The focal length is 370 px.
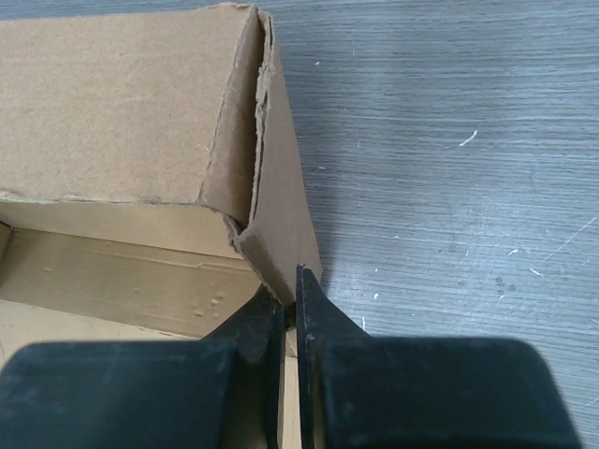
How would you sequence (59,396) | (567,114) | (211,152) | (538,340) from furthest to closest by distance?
1. (538,340)
2. (567,114)
3. (211,152)
4. (59,396)

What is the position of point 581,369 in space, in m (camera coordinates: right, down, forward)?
(0.174, 0.085, 0.220)

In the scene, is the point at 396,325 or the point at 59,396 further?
the point at 396,325

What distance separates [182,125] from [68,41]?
0.136ft

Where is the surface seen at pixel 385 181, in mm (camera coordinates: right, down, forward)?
(56, -30, 228)

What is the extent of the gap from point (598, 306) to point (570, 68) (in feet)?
0.445

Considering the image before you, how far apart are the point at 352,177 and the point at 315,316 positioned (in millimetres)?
153

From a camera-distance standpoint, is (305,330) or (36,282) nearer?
(305,330)

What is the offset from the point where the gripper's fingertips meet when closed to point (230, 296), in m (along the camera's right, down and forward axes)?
(-0.040, 0.027, 0.093)

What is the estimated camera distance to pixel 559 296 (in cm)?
21.6

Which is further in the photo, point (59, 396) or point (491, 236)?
point (491, 236)

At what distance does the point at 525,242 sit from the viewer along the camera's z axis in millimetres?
216

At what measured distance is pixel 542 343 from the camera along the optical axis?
0.223 metres

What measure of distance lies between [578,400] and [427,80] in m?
0.214

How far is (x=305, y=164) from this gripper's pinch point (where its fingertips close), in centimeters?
10.7

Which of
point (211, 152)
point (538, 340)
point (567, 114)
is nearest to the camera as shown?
point (211, 152)

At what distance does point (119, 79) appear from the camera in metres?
0.076

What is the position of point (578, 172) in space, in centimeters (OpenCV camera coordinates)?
(15.9, -3.1, 20.4)

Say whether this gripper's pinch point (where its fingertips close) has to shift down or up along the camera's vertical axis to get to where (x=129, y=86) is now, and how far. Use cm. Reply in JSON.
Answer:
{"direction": "up", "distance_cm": 4.7}

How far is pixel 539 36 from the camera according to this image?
0.646ft

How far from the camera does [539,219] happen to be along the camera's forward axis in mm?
212

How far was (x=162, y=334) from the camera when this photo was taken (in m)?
0.233

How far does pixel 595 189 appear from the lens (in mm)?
203

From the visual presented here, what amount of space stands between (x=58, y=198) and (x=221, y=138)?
0.101 feet

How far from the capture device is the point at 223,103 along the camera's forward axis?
7.1cm

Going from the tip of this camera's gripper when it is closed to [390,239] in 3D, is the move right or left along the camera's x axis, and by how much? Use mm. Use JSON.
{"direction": "right", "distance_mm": 63}

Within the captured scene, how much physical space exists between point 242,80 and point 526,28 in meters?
0.199
